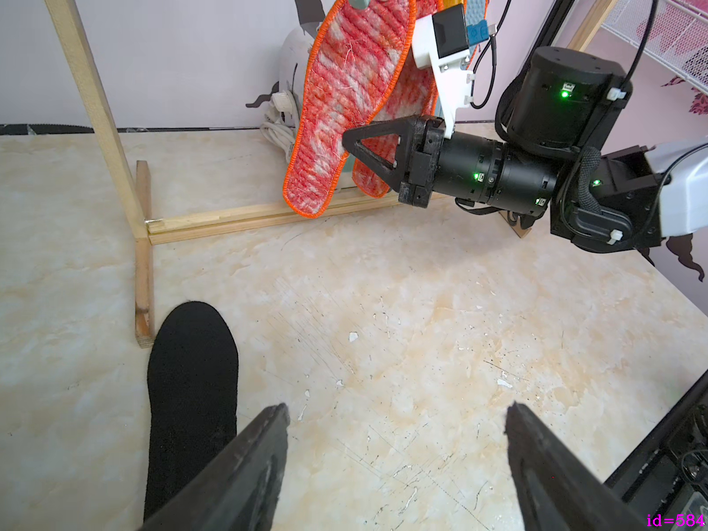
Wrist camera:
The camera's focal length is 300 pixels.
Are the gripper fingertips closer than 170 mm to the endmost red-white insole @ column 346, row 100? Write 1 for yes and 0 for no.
0
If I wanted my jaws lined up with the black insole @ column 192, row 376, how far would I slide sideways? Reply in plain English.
Measured left/right from the fingertips, the black insole @ column 192, row 376 sits 200 mm left.
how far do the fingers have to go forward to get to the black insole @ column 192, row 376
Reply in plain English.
Ignoring sideways offset, the black insole @ column 192, row 376 is ahead of the fingertips along the tool axis by 151 mm.
